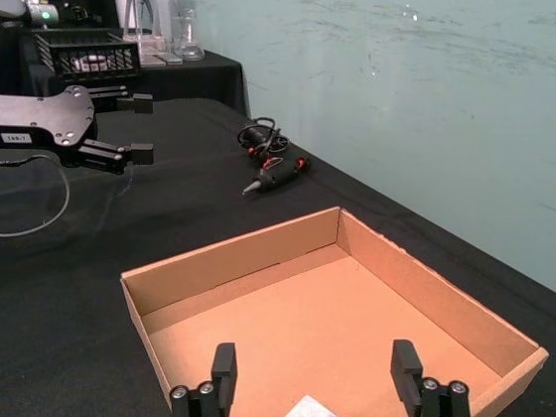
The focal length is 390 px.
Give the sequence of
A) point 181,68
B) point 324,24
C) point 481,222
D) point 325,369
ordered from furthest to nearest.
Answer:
point 181,68 > point 324,24 > point 481,222 > point 325,369

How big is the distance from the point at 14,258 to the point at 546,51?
2.265 ft

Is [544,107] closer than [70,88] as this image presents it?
No

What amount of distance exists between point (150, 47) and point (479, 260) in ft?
4.110

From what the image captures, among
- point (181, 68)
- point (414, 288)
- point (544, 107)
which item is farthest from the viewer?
point (181, 68)

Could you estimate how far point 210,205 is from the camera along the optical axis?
451mm

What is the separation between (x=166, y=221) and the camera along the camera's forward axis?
41.7 centimetres

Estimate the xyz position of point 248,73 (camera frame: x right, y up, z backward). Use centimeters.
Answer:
(-9.5, 43.7, -128.1)

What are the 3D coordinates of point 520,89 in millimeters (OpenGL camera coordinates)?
(363, 178, -577)

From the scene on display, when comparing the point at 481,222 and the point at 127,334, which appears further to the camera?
the point at 481,222

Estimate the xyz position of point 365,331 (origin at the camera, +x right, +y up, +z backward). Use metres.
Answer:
(0.067, -0.093, -0.293)

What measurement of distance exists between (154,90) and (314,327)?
3.446 ft

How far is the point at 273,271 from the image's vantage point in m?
0.348

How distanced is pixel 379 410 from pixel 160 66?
118.3 centimetres

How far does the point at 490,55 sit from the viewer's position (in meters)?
0.603

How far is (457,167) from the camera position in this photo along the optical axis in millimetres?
702

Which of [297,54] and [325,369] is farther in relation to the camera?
[297,54]

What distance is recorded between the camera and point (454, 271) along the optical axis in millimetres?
358

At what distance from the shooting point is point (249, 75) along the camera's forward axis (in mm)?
1279

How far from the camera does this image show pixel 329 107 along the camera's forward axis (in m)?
0.976

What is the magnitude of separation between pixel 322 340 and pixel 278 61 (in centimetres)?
97.9

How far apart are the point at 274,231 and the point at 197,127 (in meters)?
0.399

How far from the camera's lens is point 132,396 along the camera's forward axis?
0.788 ft
